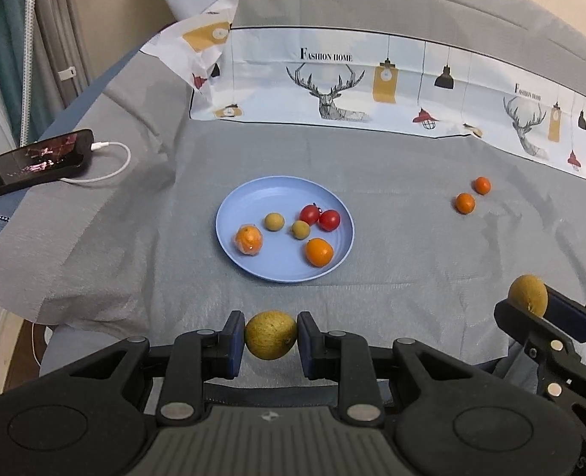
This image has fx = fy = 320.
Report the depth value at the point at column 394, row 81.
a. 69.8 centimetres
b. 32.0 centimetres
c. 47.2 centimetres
a. 69.8 centimetres
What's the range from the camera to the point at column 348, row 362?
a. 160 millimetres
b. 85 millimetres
b. 85 millimetres
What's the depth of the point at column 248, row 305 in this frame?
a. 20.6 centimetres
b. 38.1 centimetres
b. 38.1 centimetres
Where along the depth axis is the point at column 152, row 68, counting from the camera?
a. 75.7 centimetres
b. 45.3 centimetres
b. 45.3 centimetres
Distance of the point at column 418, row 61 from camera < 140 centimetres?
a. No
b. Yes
b. Yes
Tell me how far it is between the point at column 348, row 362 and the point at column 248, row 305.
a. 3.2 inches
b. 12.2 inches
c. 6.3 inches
b. 12.2 inches
